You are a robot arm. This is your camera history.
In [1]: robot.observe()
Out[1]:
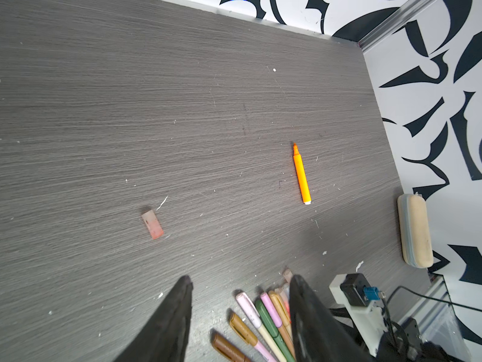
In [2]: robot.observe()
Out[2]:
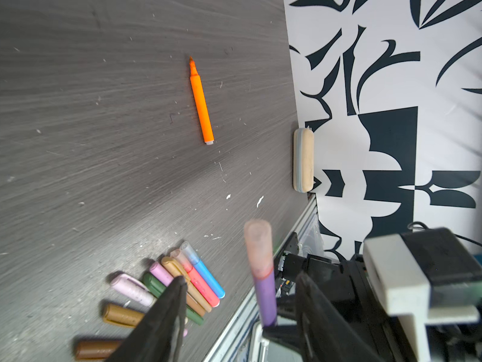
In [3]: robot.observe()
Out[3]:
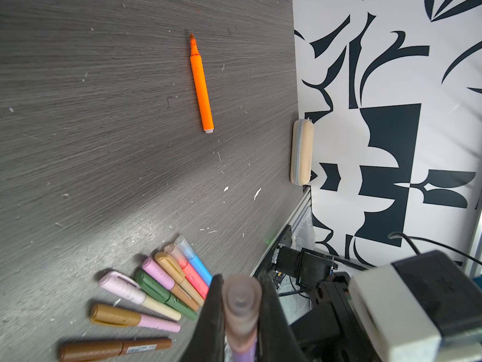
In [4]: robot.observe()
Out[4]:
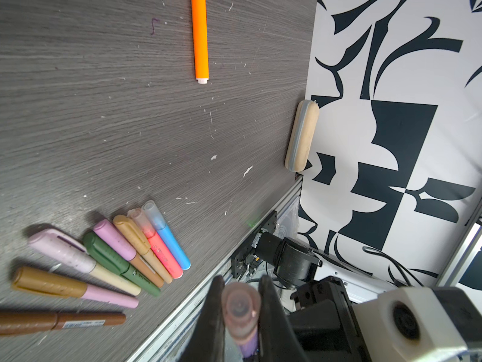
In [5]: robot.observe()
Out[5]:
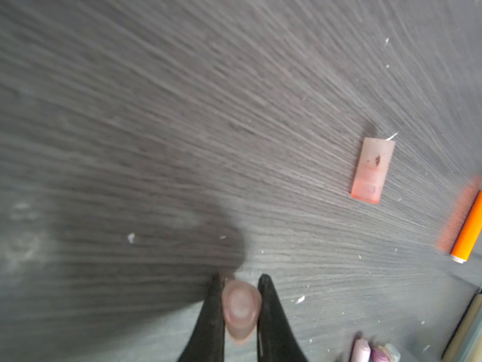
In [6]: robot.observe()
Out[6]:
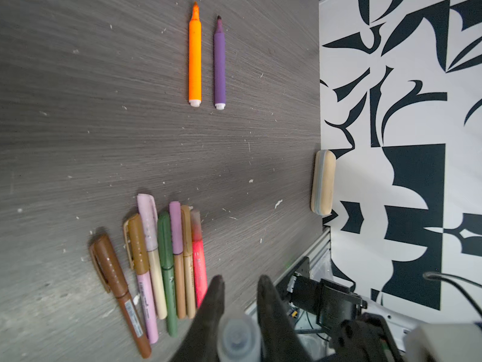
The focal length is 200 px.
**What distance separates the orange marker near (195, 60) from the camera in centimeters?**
24.9 cm.

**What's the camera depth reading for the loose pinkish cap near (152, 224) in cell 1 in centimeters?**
27.7 cm.

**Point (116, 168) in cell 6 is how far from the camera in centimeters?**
19.8 cm.

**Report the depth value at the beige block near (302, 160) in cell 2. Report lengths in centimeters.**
58.2 cm.

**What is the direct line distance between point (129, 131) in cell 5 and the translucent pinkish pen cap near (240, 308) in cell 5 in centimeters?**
6.8 cm.

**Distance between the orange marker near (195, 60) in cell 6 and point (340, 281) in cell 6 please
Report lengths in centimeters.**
79.1 cm.

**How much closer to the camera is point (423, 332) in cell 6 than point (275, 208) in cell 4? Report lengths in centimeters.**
48.8 cm.

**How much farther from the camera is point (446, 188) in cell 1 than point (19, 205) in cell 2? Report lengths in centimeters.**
40.9 cm.

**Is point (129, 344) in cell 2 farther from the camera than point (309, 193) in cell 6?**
No.

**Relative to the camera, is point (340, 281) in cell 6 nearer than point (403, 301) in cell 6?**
No.

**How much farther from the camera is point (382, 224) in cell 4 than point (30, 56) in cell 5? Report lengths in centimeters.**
58.0 cm.

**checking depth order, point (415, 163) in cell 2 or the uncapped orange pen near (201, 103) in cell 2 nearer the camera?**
The uncapped orange pen near (201, 103) in cell 2.

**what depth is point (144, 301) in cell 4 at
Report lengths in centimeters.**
27.8 cm.

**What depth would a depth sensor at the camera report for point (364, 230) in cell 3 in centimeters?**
71.4 cm.

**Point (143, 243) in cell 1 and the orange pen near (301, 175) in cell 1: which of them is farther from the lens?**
The orange pen near (301, 175) in cell 1.

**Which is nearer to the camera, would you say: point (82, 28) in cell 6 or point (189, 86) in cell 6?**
Point (82, 28) in cell 6.

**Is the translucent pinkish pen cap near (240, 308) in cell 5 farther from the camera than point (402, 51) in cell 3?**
No.

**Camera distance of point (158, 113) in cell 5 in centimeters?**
6.7 cm.

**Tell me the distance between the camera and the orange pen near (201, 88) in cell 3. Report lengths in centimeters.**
27.9 cm.

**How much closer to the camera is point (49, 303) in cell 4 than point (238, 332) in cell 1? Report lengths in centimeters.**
13.1 cm.

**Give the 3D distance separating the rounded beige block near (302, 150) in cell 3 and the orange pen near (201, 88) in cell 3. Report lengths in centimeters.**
36.9 cm.

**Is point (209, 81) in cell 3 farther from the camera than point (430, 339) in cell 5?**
No.

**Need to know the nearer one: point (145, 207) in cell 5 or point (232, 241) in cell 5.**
Point (145, 207) in cell 5.

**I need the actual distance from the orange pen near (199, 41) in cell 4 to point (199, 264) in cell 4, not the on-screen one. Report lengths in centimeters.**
31.6 cm.

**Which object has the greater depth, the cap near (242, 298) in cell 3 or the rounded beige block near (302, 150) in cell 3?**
The rounded beige block.

